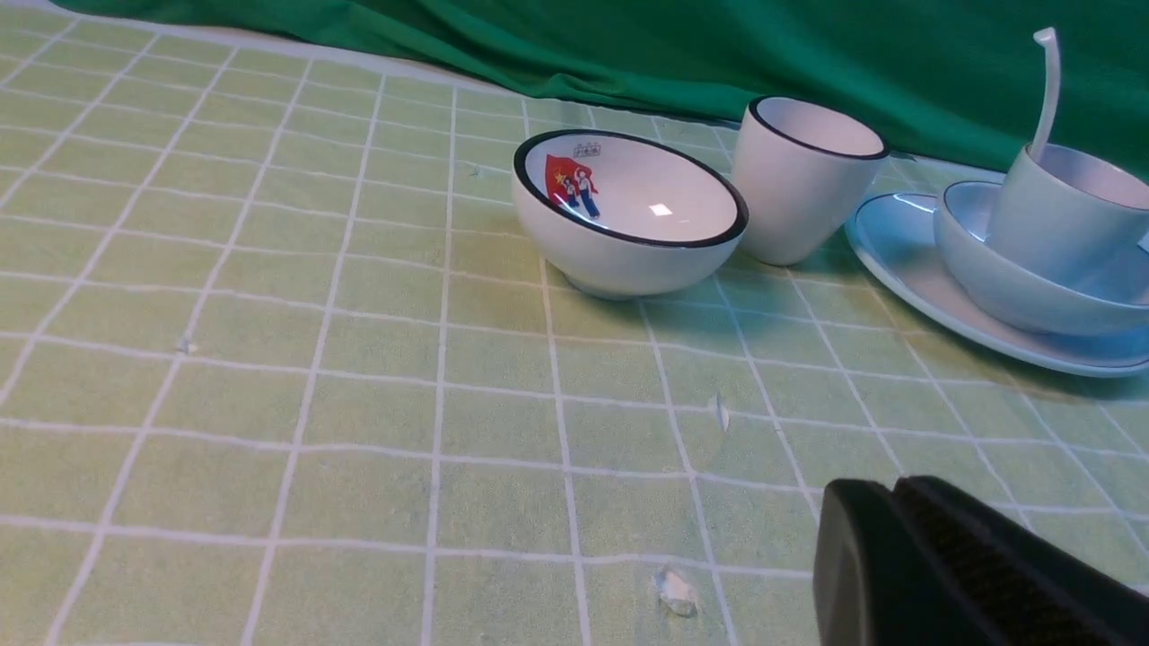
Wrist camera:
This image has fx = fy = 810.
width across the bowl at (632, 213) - 10 centimetres
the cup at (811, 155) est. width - 7 centimetres
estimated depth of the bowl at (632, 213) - 42 centimetres
